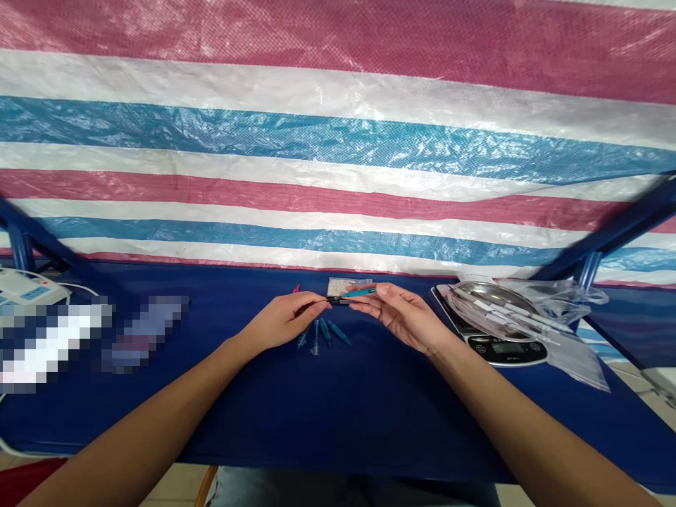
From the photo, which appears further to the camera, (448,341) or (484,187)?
(484,187)

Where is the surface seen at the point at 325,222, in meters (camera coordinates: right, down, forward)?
(-0.028, -0.087, 0.466)

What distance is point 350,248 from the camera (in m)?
0.520

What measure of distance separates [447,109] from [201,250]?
583 millimetres

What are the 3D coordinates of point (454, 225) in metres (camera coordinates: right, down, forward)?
(0.238, -0.077, 0.474)

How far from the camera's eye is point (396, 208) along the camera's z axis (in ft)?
1.354

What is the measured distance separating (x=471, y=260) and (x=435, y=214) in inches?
7.29

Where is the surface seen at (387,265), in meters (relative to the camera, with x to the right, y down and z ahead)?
(0.121, 0.038, 0.551)

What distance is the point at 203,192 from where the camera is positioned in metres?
0.415

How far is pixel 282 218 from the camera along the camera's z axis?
0.446m

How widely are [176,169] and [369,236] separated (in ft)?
1.353

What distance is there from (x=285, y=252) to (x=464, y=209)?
1.276 feet

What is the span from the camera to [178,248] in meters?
0.511

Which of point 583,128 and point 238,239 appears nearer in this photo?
point 583,128

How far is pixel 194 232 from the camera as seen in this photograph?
491 mm

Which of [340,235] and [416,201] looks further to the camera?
[340,235]

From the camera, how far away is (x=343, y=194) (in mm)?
396

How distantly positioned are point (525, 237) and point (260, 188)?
1.741 ft

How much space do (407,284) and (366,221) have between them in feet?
0.827

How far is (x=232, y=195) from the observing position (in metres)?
0.421

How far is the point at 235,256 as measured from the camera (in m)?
0.536
